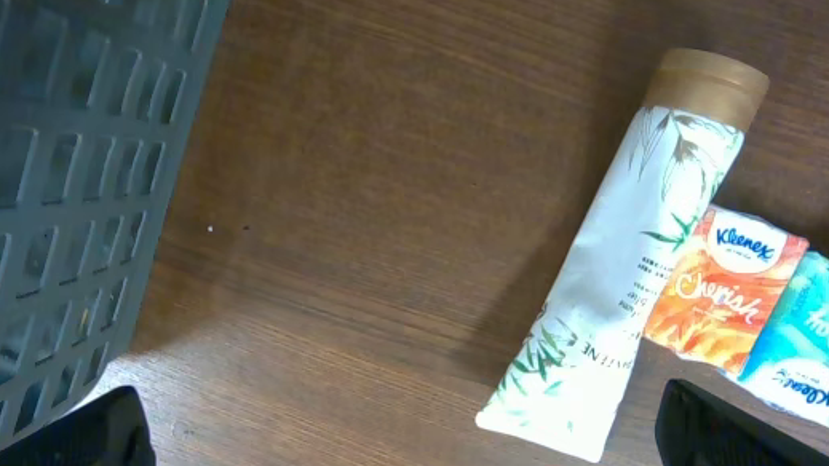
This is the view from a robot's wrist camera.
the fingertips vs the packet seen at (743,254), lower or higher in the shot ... lower
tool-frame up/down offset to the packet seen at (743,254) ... 5.0 centimeters down
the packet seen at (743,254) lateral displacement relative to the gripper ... 16.7 centimeters to the right
